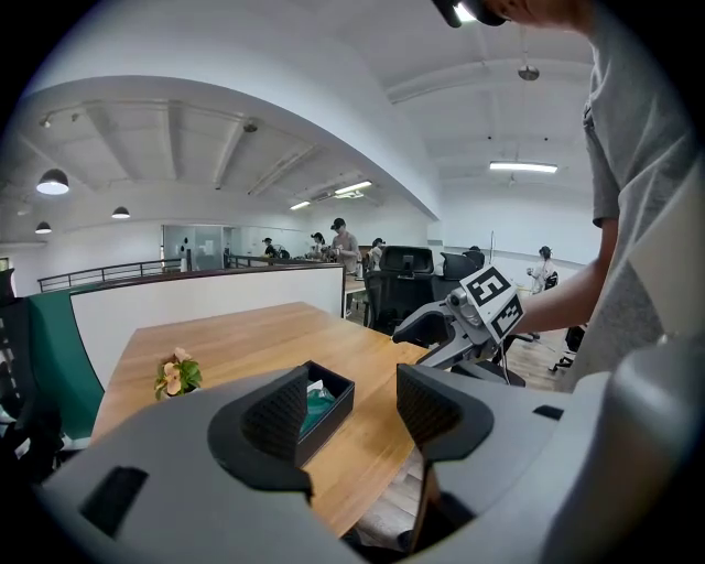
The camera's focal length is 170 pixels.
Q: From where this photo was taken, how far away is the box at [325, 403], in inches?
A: About 10.7 inches from the camera.
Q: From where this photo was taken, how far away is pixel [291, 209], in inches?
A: About 228.5 inches from the camera.
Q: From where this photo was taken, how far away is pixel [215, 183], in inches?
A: About 154.8 inches from the camera.
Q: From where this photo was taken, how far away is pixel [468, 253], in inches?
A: About 100.7 inches from the camera.
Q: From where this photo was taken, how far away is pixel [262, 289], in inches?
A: About 37.8 inches from the camera.
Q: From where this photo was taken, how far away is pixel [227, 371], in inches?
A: About 15.5 inches from the camera.
